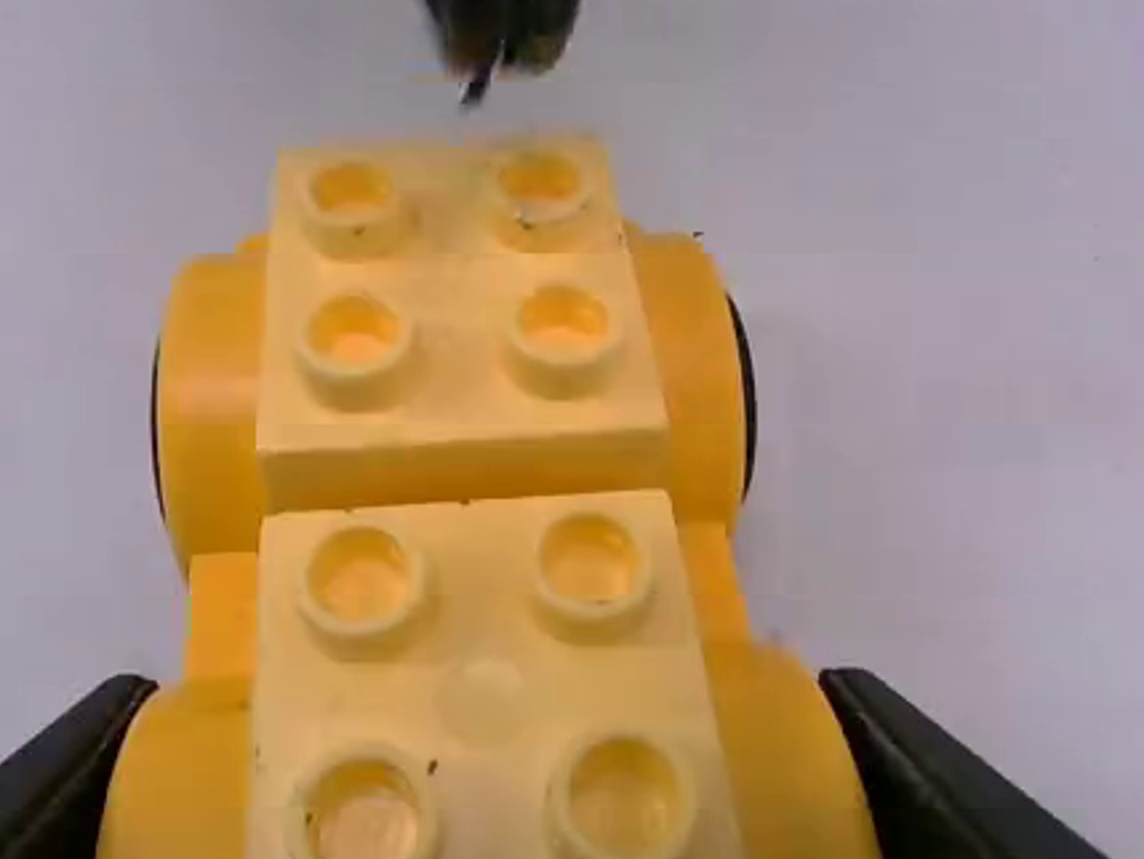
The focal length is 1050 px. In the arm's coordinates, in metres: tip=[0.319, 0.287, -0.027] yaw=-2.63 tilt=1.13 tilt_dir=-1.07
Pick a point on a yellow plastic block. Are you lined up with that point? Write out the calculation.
Yellow plastic block: at (494, 798)
Spot straight below the gripper: (501, 734)
Error right in the image ≈ -0.001 m
Error up in the image ≈ -0.012 m
Image right, in the arm's axes = (cos(yaw), sin(yaw)) = (cos(-2.63), sin(-2.63)) = (-0.872, -0.490)
Image up, in the arm's axes = (-sin(yaw), cos(yaw)) = (0.490, -0.872)
Move = error right · image right + error up · image up = -0.001 · (-0.872, -0.490) + (-0.012) · (0.490, -0.872) = (-0.005, 0.011) m
Target = tip + move = (0.319, 0.287) + (-0.005, 0.011) = (0.314, 0.298) m
Distance to move = √((-0.005)² + 0.011²) = 0.012 m
Lined up (within 0.02 m)? 0.012 < 0.02, so yes
